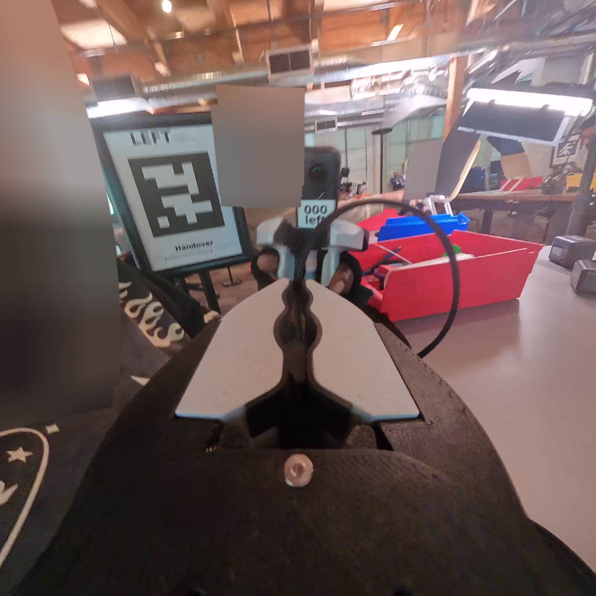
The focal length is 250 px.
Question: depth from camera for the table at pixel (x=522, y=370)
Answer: It's roughly 31.2 centimetres from the lens.

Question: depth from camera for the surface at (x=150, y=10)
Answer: It's roughly 321.7 centimetres from the lens.

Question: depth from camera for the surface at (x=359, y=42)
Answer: It's roughly 397.5 centimetres from the lens.

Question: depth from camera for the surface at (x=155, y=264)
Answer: It's roughly 54.6 centimetres from the lens.

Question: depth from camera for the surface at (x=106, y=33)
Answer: It's roughly 330.9 centimetres from the lens.

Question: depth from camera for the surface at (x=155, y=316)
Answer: It's roughly 33.4 centimetres from the lens.

